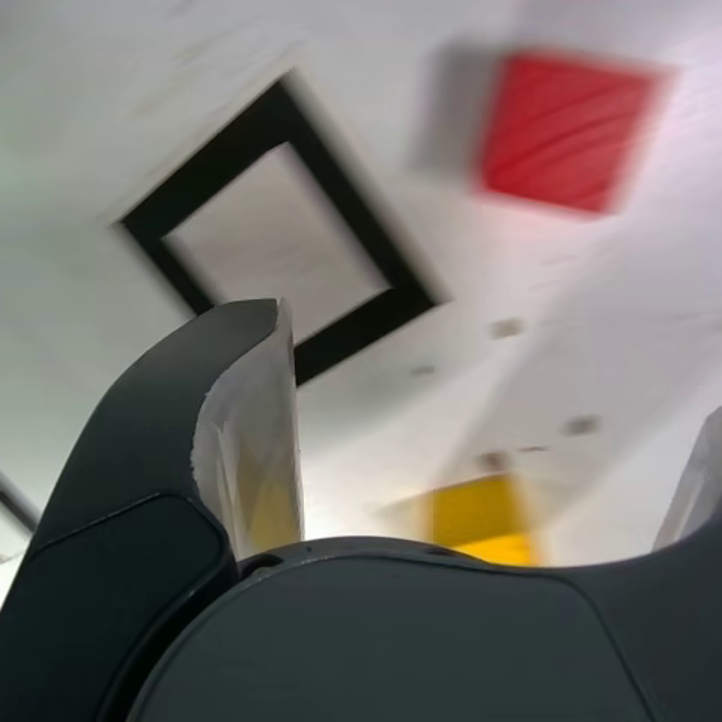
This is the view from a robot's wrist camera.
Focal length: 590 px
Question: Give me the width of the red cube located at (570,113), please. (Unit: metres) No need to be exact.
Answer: 0.04 metres

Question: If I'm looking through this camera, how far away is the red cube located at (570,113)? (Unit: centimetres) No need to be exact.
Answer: 16 centimetres

